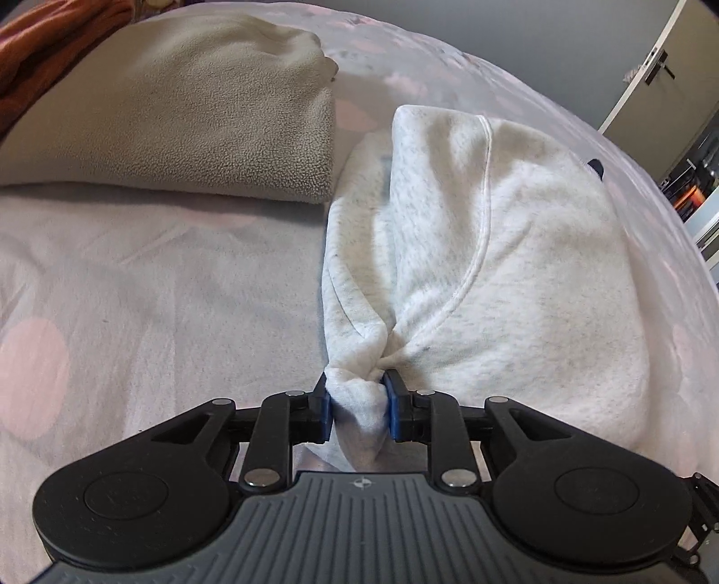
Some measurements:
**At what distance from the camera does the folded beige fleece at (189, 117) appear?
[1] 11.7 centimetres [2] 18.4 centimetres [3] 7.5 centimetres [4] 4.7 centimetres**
[2]

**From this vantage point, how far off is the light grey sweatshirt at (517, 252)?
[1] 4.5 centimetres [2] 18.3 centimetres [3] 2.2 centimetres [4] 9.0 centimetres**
[2]

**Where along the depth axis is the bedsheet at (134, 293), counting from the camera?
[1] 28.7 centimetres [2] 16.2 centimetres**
[2]

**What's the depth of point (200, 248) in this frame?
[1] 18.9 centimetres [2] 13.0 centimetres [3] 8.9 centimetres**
[1]

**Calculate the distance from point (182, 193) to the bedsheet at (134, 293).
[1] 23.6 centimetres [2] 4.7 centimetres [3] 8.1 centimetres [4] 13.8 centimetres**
[3]

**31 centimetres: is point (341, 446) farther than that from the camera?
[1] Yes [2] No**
[2]

